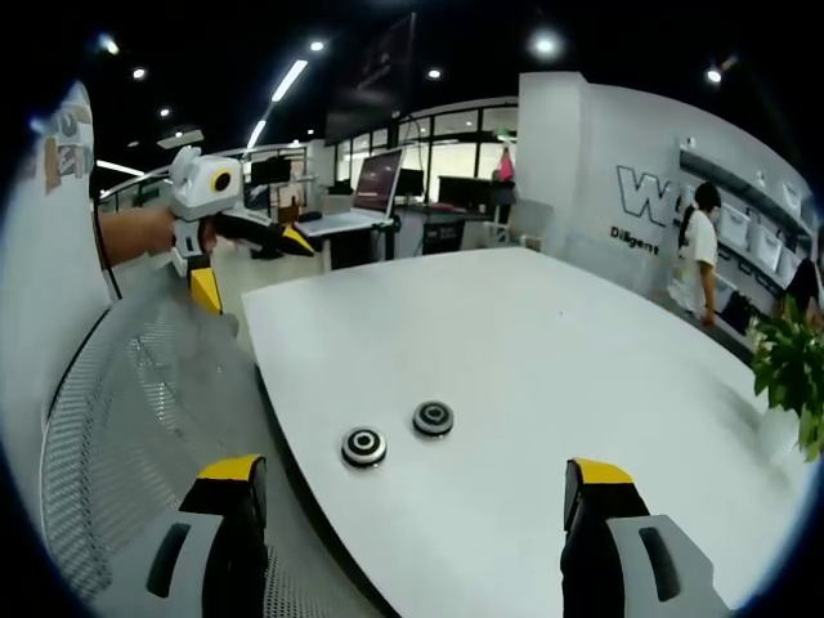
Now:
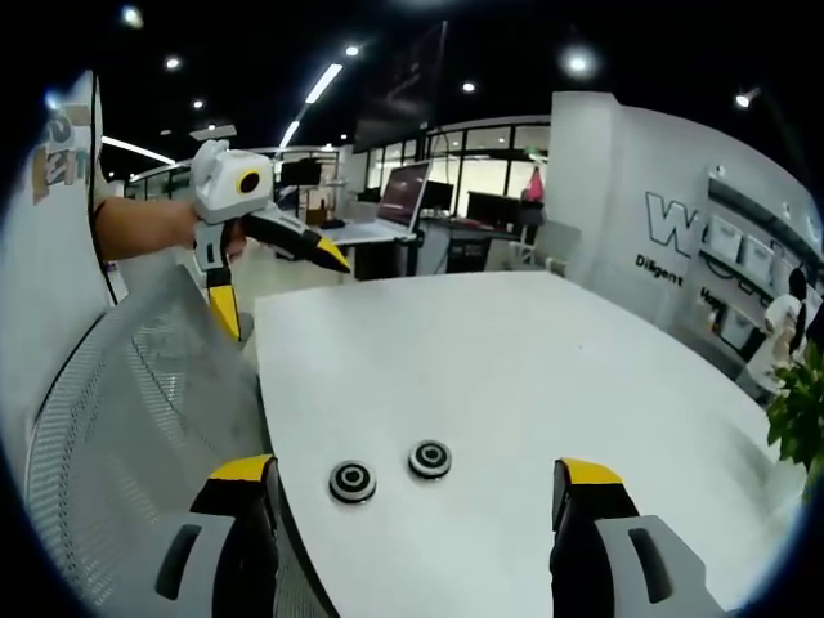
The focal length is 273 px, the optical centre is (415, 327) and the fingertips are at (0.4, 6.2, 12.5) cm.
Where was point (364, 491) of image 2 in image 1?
[375, 453]
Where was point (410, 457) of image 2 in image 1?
[414, 418]
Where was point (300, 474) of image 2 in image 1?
[312, 447]
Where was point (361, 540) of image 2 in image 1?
[375, 503]
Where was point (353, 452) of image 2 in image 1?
[360, 419]
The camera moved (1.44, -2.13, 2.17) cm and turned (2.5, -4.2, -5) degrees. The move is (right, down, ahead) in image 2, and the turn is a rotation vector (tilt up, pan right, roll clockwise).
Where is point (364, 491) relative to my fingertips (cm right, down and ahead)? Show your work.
Match in image 1: (375, 453)
Lens distortion: too large to triangulate
Depth: about 20.2 cm
Right of the camera: about -4.4 cm
Down from the camera: about 14.1 cm
Offset = (right, down, depth) - fingertips = (-4.4, 14.1, 20.2) - (0.4, 6.2, 12.5) = (-4.8, 7.9, 7.7) cm
Is that point where the fingertips would close? no
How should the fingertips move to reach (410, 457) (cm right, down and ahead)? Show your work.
Match in image 1: (414, 418)
Lens distortion: too large to triangulate
Depth: about 24.3 cm
Right of the camera: about -0.5 cm
Down from the camera: about 12.6 cm
Offset = (right, down, depth) - fingertips = (-0.5, 12.6, 24.3) - (0.4, 6.2, 12.5) = (-0.9, 6.4, 11.8) cm
Is that point where the fingertips would close? no
